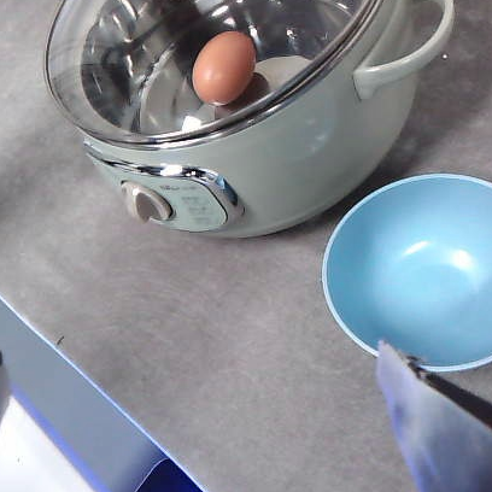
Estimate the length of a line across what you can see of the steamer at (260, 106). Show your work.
True size ≈ 23.5 cm
Endpoints: (60, 106), (411, 106)
Size in the image = 411 - 60 = 351 px
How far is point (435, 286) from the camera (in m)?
0.346
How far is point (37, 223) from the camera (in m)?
0.520
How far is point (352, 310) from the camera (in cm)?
34.6
